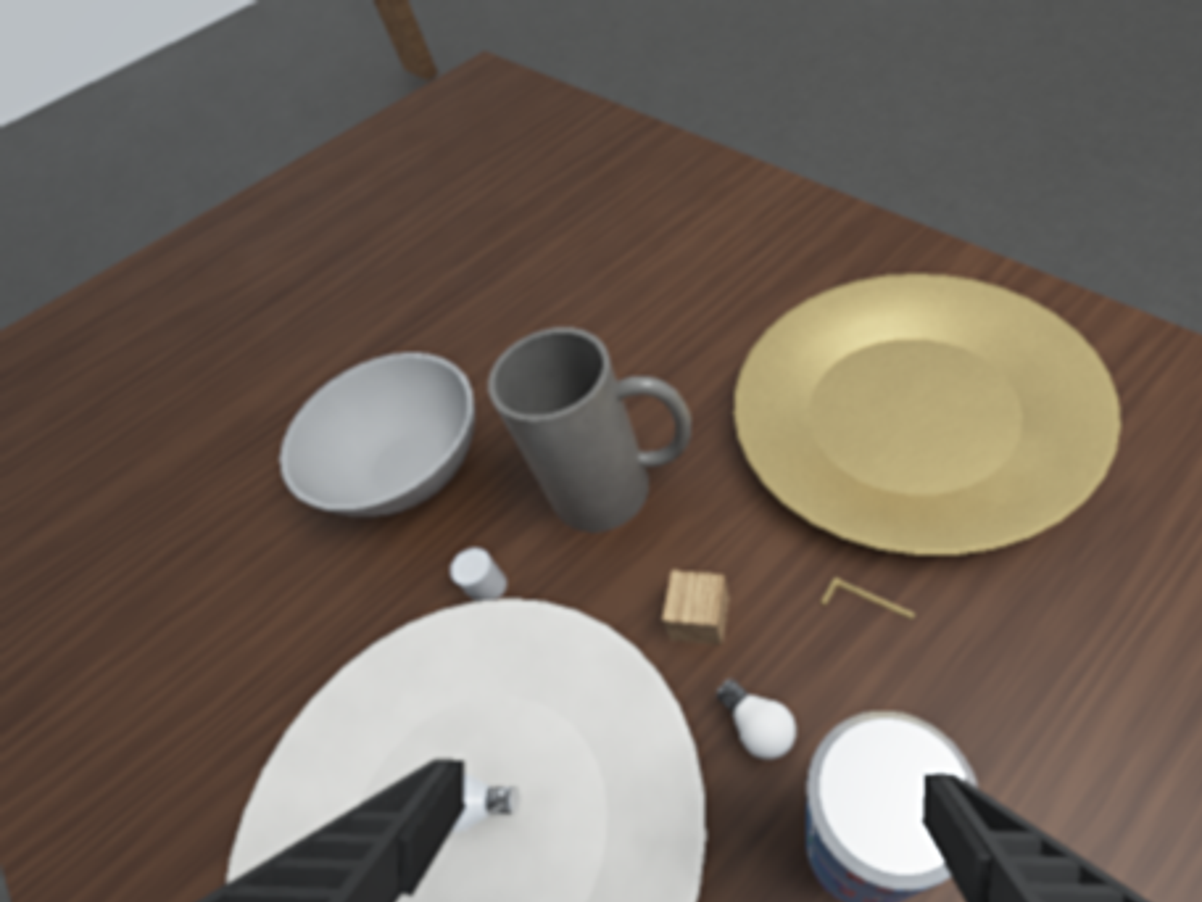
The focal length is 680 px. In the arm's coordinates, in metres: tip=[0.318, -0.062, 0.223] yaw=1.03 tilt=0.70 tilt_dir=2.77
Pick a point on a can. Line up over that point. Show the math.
Can: at (876, 808)
Where the gripper would land, going straight down: (761, 890)
Error right in the image ≈ 0.044 m
Error up in the image ≈ 0.015 m
Image right, in the arm's axes = (cos(yaw), sin(yaw)) = (cos(1.03), sin(1.03)) = (0.515, 0.857)
Image up, in the arm's axes = (-sin(yaw), cos(yaw)) = (-0.857, 0.515)
Move = error right × image right + error up × image up = 0.044 × (0.515, 0.857) + 0.015 × (-0.857, 0.515) = (0.010, 0.045) m
New position = tip + move = (0.318, -0.062) + (0.010, 0.045) = (0.328, -0.017) m
Length of the move = √(0.010² + 0.045²) = 0.046 m
Lined up before the move (within 0.02 m)? 0.046 ≥ 0.02, so no
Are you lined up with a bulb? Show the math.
Bulb: at (757, 721)
Where the gripper would land, going straight down: (761, 890)
Error right in the image ≈ 0.003 m
Error up in the image ≈ 0.072 m
Image right, in the arm's axes = (cos(yaw), sin(yaw)) = (cos(1.03), sin(1.03)) = (0.515, 0.857)
Image up, in the arm's axes = (-sin(yaw), cos(yaw)) = (-0.857, 0.515)
Move = error right × image right + error up × image up = 0.003 × (0.515, 0.857) + 0.072 × (-0.857, 0.515) = (-0.060, 0.040) m
New position = tip + move = (0.318, -0.062) + (-0.060, 0.040) = (0.258, -0.022) m
Length of the move = √((-0.060)² + 0.040²) = 0.072 m
Lined up (within 0.02 m)? 0.072 ≥ 0.02, so no
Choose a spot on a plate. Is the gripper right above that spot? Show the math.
Plate: at (539, 871)
Where the gripper would land, going straight down: (761, 890)
Error right in the image ≈ -0.109 m
Error up in the image ≈ 0.006 m
Image right, in the arm's axes = (cos(yaw), sin(yaw)) = (cos(1.03), sin(1.03)) = (0.515, 0.857)
Image up, in the arm's axes = (-sin(yaw), cos(yaw)) = (-0.857, 0.515)
Move = error right × image right + error up × image up = -0.109 × (0.515, 0.857) + 0.006 × (-0.857, 0.515) = (-0.061, -0.090) m
New position = tip + move = (0.318, -0.062) + (-0.061, -0.090) = (0.257, -0.152) m
Length of the move = √((-0.061)² + (-0.090)²) = 0.109 m
Lined up (within 0.02 m)? 0.109 ≥ 0.02, so no
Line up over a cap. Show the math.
Cap: at (478, 576)
Where the gripper would land, going straight down: (761, 890)
Error right in the image ≈ -0.161 m
Error up in the image ≈ 0.160 m
Image right, in the arm's axes = (cos(yaw), sin(yaw)) = (cos(1.03), sin(1.03)) = (0.515, 0.857)
Image up, in the arm's axes = (-sin(yaw), cos(yaw)) = (-0.857, 0.515)
Move = error right × image right + error up × image up = -0.161 × (0.515, 0.857) + 0.160 × (-0.857, 0.515) = (-0.220, -0.056) m
New position = tip + move = (0.318, -0.062) + (-0.220, -0.056) = (0.098, -0.118) m
Length of the move = √((-0.220)² + (-0.056)²) = 0.227 m
Lined up before the move (within 0.02 m)? 0.227 ≥ 0.02, so no
